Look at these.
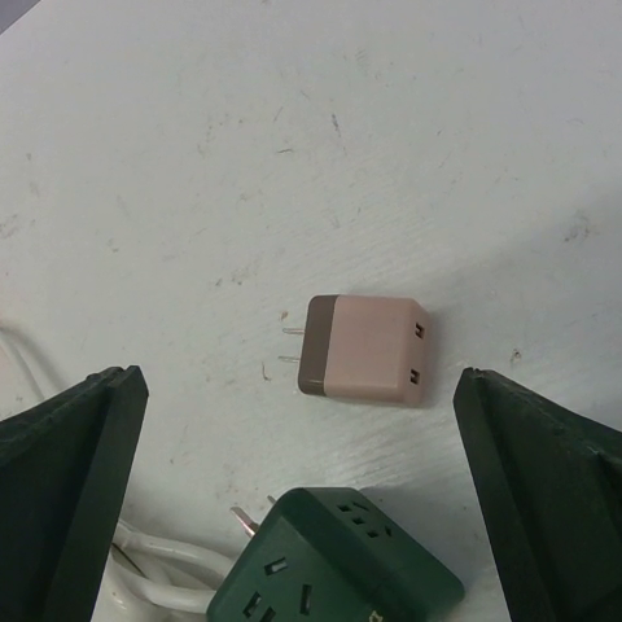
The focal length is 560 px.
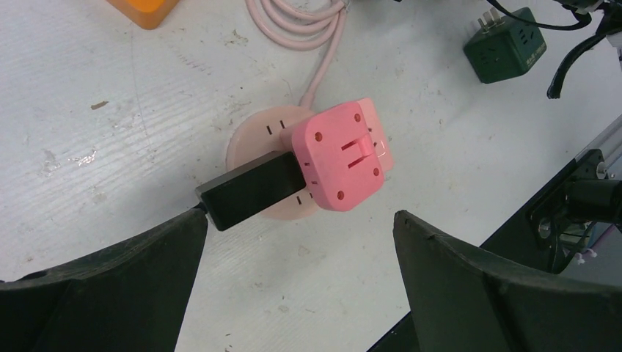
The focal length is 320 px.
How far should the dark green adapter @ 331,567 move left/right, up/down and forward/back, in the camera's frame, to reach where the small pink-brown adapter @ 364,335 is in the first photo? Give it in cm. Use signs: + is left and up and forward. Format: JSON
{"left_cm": -1.5, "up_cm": 6.6, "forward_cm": 5.0}
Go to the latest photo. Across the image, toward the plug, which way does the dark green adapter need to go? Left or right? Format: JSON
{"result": "left"}
